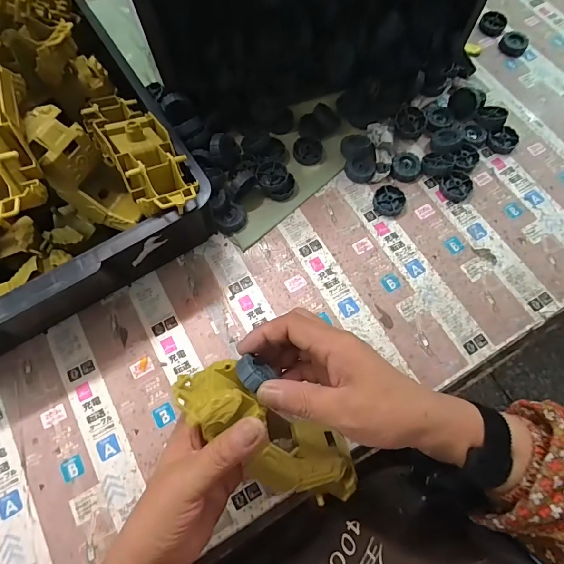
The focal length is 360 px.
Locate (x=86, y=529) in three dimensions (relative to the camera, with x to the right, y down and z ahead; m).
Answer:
(-0.181, 0.229, 0.331)

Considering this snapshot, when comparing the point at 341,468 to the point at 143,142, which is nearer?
the point at 341,468

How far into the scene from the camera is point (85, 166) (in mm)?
343

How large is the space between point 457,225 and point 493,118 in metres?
0.163

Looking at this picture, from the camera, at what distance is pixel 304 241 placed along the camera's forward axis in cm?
43.7

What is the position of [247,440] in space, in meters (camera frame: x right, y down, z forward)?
(-0.024, 0.107, 0.241)

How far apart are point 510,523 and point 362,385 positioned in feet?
0.472

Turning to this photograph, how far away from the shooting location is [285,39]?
43.5 cm

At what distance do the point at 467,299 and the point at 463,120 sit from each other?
25.4cm

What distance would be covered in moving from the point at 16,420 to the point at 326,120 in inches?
19.40

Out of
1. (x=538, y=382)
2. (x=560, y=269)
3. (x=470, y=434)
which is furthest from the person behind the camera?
(x=538, y=382)

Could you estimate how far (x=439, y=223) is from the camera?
44.4 centimetres

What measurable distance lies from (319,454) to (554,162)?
18.63 inches

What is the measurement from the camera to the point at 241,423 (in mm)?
246

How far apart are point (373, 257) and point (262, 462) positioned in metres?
0.262

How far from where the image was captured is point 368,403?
0.241m

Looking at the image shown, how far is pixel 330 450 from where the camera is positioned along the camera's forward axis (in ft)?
0.980

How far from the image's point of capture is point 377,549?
276 mm

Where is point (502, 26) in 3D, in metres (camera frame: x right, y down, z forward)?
(0.337, -0.391, 0.548)

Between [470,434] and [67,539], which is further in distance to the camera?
[67,539]

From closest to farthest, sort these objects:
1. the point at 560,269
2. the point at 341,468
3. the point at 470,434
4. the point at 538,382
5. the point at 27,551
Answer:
the point at 470,434
the point at 341,468
the point at 27,551
the point at 560,269
the point at 538,382

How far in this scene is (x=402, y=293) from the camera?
1.362 feet

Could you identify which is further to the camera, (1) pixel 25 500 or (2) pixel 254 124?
(2) pixel 254 124
